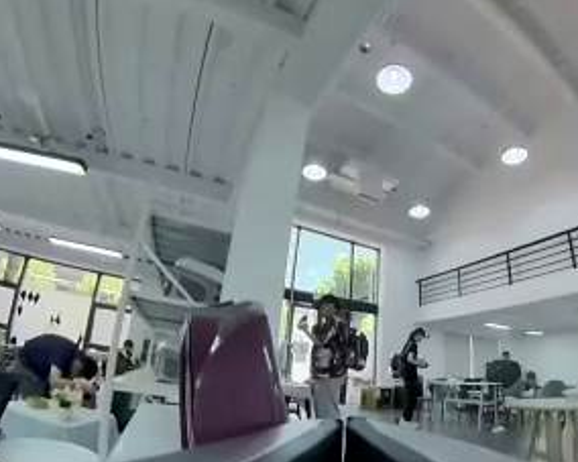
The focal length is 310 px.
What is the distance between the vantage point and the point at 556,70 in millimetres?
4270

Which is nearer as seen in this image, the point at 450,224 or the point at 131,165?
the point at 131,165

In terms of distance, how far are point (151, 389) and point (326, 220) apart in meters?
6.877

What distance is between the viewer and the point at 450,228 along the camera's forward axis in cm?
747.8

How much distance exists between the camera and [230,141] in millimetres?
2701

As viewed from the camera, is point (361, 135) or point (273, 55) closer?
point (273, 55)

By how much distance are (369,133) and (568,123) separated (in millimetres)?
4430

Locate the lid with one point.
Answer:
(235, 363)

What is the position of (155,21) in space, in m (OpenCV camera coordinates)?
(-0.844, -1.275, 1.708)

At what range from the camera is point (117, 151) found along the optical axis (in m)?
2.970

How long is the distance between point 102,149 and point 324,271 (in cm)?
585.2

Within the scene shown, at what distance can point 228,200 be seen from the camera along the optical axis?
10.595 ft

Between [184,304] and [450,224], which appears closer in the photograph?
[184,304]

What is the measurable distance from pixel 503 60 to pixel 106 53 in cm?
599.9

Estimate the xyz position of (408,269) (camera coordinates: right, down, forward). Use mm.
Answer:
(3302, 1049, 8082)

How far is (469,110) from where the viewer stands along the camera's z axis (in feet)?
18.318

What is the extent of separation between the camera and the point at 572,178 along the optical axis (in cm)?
465.1

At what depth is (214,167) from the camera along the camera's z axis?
10.193 feet
